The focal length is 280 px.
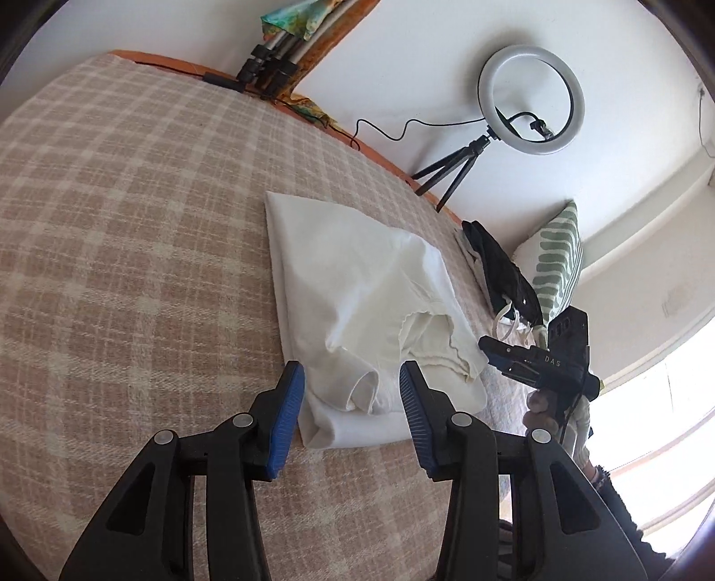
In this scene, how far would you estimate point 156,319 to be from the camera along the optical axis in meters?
0.116

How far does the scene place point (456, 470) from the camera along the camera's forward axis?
61mm

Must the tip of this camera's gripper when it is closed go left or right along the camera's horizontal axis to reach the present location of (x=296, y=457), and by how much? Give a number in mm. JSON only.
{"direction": "left", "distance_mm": 30}

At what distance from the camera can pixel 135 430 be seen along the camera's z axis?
8.4 cm

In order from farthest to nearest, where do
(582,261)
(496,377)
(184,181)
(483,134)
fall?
(582,261)
(483,134)
(496,377)
(184,181)

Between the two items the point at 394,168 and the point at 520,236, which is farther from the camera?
the point at 520,236

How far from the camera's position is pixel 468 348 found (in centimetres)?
28.6

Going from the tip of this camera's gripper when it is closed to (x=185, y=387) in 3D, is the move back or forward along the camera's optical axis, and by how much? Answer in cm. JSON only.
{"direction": "back", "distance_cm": 1.9}

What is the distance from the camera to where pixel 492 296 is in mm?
459

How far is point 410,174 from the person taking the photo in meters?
0.594

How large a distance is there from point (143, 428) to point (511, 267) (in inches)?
24.59

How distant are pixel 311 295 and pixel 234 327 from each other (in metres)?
0.050

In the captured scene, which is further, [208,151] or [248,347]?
[208,151]

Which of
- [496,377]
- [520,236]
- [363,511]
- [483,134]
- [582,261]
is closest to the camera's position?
[363,511]

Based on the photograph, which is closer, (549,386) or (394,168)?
(549,386)

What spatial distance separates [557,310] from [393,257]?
113.9cm

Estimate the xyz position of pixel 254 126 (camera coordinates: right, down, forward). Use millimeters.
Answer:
(-114, -198, 264)

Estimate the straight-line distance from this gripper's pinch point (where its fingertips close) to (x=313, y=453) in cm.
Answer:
6.0

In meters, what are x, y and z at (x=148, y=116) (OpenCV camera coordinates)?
(-0.193, -0.168, 0.162)

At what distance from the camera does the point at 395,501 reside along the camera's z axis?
14.8 cm

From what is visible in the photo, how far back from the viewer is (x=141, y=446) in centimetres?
8.2

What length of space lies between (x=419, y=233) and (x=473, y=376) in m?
0.239

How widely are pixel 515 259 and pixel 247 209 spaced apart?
0.961 metres

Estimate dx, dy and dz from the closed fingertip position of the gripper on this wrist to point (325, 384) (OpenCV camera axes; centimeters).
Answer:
(-1.3, 1.1, 0.6)

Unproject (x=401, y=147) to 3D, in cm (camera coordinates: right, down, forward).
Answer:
(10.8, -31.9, 52.5)

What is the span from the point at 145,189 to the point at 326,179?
8.30 inches

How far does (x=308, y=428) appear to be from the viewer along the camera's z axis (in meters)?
0.134
